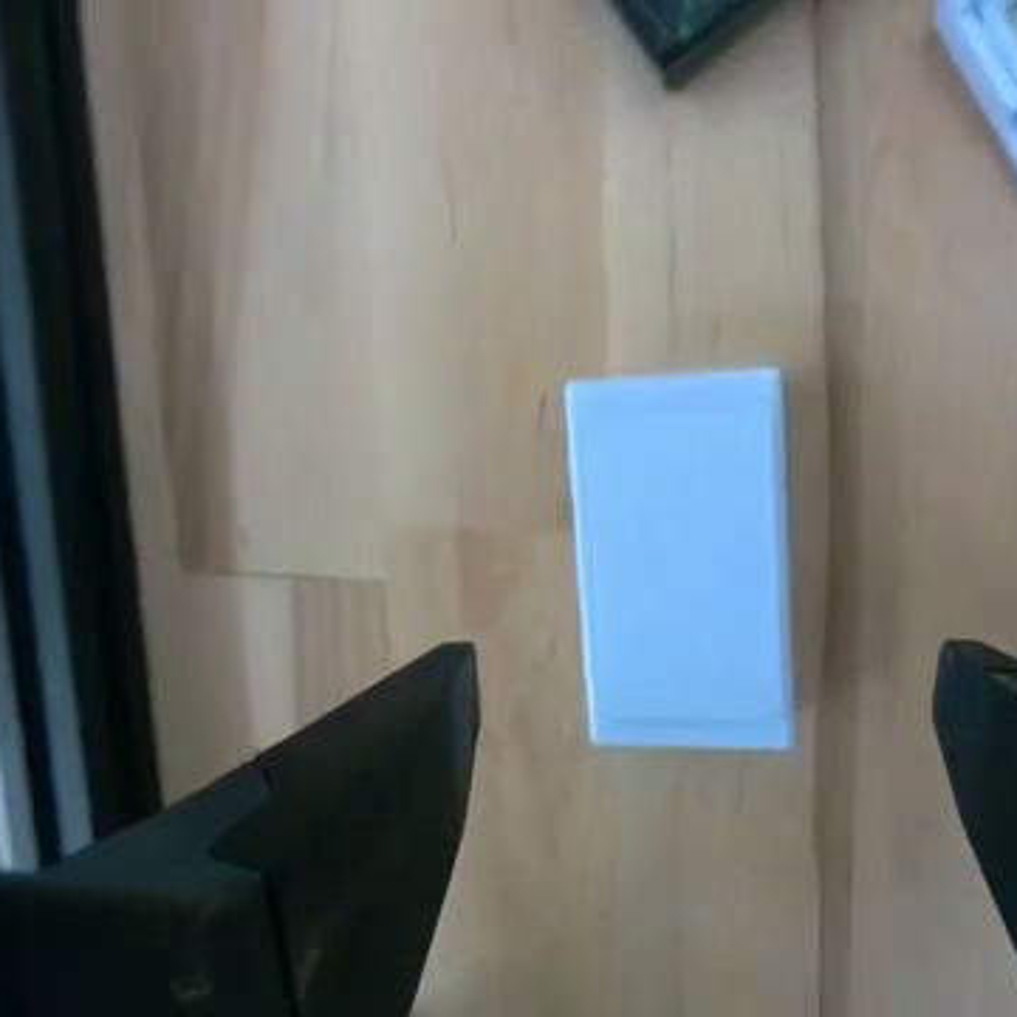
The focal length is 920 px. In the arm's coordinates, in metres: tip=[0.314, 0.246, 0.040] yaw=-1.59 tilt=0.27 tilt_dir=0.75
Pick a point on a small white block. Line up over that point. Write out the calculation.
Small white block: at (682, 433)
Going straight down, the gripper lands at: (738, 606)
Offset right in the picture ≈ -0.009 m
Offset up in the picture ≈ 0.027 m
Picture right, in the arm's axes = (cos(yaw), sin(yaw)) = (cos(-1.59), sin(-1.59)) = (-0.019, -1.000)
Picture up, in the arm's axes = (-sin(yaw), cos(yaw)) = (1.000, -0.019)
Move = offset right * picture right + offset up * picture up = -0.009 * (-0.019, -1.000) + 0.027 * (1.000, -0.019) = (0.027, 0.008) m
New position = tip + move = (0.314, 0.246) + (0.027, 0.008) = (0.341, 0.254) m
Length of the move = sqrt(0.027^2 + 0.008^2) = 0.028 m
Lined up before moving (within 0.02 m)? 0.028 >= 0.02, so no
